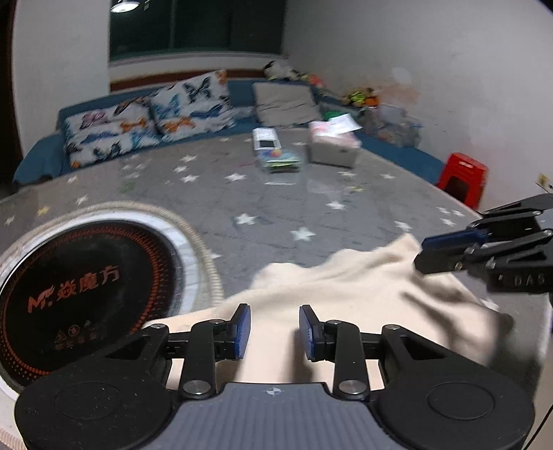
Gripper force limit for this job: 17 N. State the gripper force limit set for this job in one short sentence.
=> The gripper force limit is 17 N.
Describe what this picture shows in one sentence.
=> Black gripper fingers are over a crumpled white cloth on a grey table with a star pattern and a round black inset, with a cushioned seat and a red stool in the background.
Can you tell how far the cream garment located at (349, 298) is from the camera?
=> About 7.5 inches.
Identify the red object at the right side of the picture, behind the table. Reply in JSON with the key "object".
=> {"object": "stool"}
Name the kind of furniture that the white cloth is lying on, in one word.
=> Table
